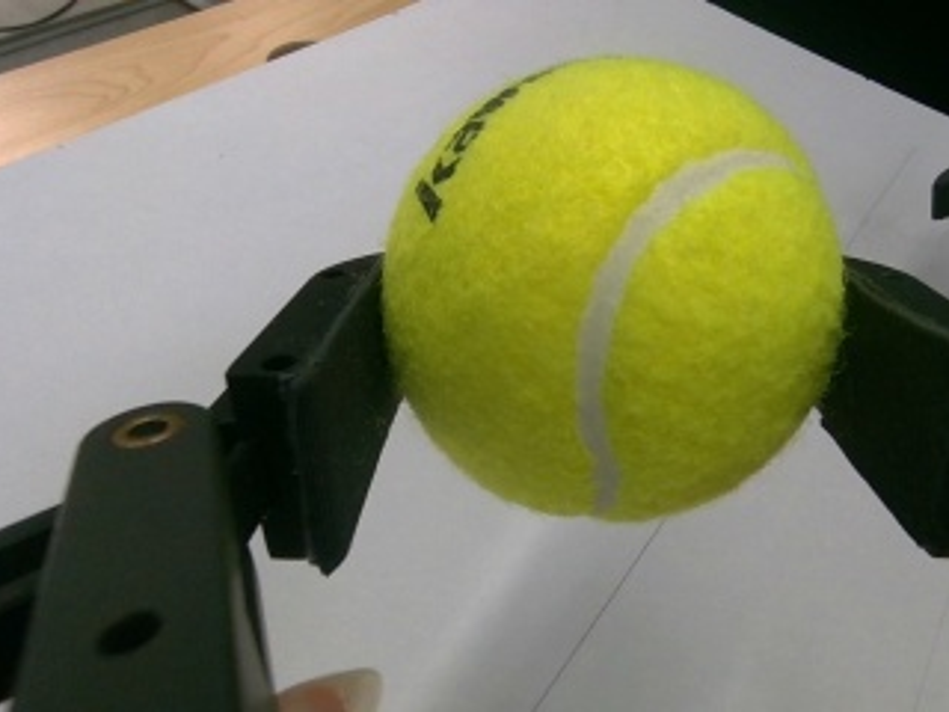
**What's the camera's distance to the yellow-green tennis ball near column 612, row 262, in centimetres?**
Roughly 7.7 cm.

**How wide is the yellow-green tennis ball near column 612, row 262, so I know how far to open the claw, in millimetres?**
Roughly 65 mm.

